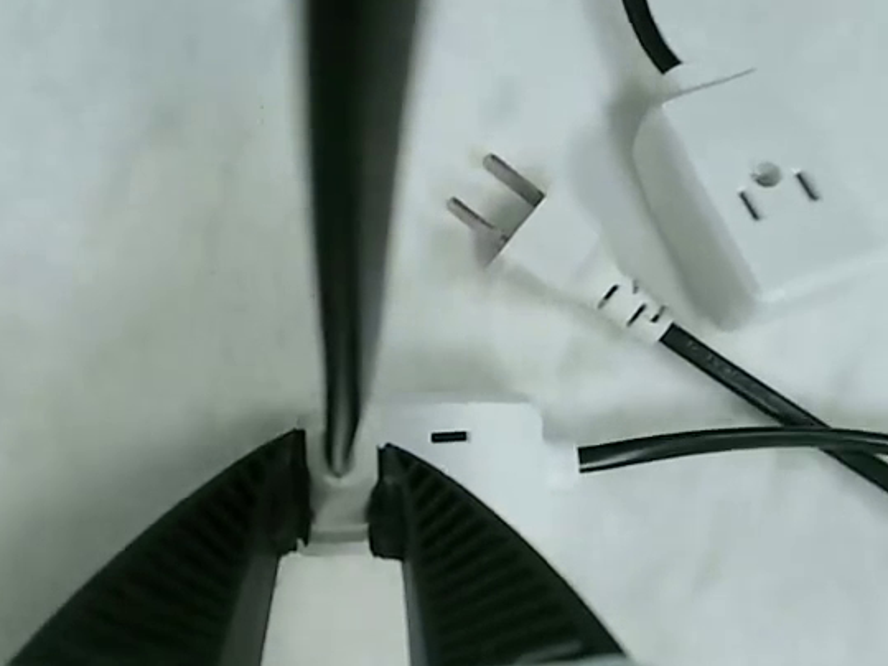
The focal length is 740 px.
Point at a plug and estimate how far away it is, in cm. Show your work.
Pixel: (763, 229)
Edge pixels: (697, 86), (804, 299)
Apparent size = √((804 - 697)² + (299 - 86)²) = 238 px
True size ≈ 4.8 cm
Depth = focal length × true size / apparent size = 740 × 4.8 / 238 = 14.9 cm
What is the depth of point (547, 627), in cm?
8.8
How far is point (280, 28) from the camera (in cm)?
17.3
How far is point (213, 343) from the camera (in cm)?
16.0
